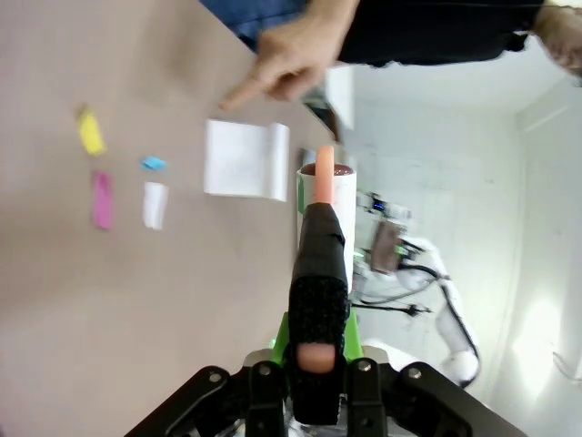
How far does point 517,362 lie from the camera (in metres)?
2.78

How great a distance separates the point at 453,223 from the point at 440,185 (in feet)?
1.54

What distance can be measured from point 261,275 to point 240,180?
10.20 inches

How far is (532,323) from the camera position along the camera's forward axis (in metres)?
2.65

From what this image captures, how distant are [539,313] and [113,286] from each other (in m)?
3.57

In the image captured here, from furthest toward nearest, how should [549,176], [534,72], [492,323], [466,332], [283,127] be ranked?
[492,323]
[549,176]
[534,72]
[466,332]
[283,127]

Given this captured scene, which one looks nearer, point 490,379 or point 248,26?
point 248,26

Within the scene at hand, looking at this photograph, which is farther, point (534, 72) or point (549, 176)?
point (549, 176)

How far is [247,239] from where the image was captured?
1.948 feet

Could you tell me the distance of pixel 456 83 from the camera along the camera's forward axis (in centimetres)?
299.6

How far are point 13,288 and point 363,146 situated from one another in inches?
154.56

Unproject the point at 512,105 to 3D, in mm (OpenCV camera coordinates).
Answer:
(2521, -1353, 3014)

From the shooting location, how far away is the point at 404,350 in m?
3.77

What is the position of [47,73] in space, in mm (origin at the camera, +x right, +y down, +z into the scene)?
(-199, -122, 195)

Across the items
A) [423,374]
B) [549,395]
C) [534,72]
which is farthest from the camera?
[534,72]

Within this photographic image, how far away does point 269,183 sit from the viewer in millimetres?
463

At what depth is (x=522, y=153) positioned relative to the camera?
3.19 meters

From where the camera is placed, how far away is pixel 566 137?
87.04 inches

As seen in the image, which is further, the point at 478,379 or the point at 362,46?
the point at 478,379

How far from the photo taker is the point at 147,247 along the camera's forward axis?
34.4 cm

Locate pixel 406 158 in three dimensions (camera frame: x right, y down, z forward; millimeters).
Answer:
(1337, -758, 3675)

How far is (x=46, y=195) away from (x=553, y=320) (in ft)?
11.16

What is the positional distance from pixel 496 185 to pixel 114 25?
4.02 meters
